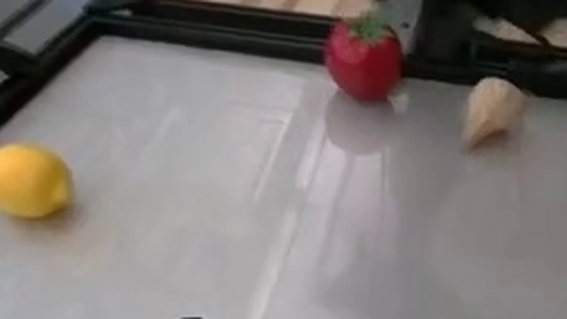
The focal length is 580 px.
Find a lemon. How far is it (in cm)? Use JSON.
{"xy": [27, 182], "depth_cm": 39.5}
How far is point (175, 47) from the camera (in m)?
0.600
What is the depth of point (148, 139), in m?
0.492
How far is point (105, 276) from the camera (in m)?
0.386
